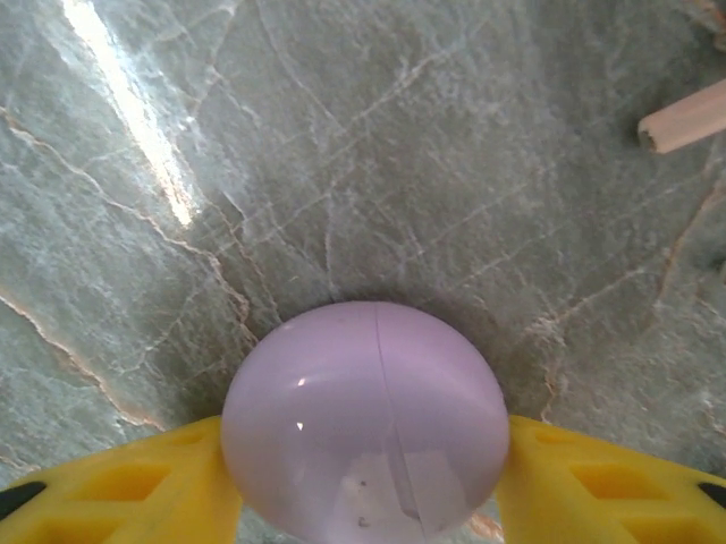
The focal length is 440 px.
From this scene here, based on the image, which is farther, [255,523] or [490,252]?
[255,523]

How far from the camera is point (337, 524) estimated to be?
2.99 inches

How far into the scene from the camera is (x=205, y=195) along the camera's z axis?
0.235 ft

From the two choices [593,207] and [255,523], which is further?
[255,523]

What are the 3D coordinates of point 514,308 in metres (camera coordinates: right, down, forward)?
(0.027, 0.007, 0.081)

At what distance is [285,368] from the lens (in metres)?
0.069

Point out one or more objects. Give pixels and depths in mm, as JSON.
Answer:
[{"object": "round lavender charging case", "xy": [364, 408], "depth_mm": 68}, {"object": "grey stone-look table", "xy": [339, 147], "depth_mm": 69}]

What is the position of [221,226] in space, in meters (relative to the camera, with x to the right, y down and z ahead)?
(-0.024, -0.007, 0.074)

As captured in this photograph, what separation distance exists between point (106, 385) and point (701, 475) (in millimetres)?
105

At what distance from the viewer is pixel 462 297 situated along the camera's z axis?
0.080 m

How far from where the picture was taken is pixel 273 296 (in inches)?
3.13

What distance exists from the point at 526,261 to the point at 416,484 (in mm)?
42

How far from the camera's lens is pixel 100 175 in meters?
0.070

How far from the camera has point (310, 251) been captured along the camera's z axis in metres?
0.076

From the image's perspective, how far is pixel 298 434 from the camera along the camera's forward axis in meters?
0.070

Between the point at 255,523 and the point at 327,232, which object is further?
the point at 255,523
